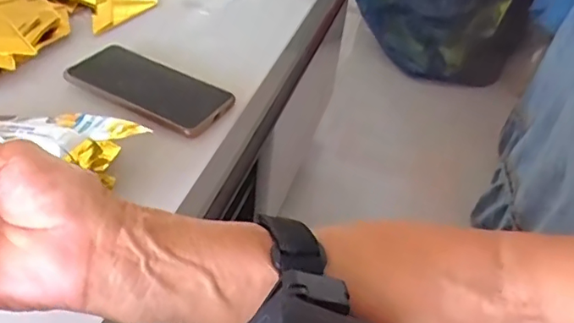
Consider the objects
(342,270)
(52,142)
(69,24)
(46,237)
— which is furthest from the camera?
(69,24)

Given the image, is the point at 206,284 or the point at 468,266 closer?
the point at 206,284

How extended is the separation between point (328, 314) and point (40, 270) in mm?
130

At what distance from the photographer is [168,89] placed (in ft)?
1.763

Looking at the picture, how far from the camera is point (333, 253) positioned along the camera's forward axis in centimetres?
27.2

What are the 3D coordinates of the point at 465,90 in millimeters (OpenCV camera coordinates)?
(585, -232, 1761)

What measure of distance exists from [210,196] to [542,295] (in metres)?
0.371

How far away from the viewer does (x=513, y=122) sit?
123.3 cm

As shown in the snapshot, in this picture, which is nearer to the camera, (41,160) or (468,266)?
(41,160)

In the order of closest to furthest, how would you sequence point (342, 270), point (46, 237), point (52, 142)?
point (46, 237) → point (342, 270) → point (52, 142)

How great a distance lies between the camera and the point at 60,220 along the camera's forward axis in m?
0.244

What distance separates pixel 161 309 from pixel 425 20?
1.710 m

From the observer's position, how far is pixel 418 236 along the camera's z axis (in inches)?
11.66

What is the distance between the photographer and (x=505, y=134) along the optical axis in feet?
4.081

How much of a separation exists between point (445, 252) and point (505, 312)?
0.042 m

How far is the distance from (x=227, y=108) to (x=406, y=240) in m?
0.292

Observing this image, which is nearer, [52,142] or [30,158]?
[30,158]

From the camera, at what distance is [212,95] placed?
538 mm

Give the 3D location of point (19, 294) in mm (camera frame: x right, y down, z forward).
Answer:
(-119, 59, 239)

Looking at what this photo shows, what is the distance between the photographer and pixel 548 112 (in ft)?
3.074

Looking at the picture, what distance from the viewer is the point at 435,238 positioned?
11.91 inches

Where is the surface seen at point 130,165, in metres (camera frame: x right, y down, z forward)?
(-0.135, 0.003, 0.463)

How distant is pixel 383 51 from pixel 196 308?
4.988ft
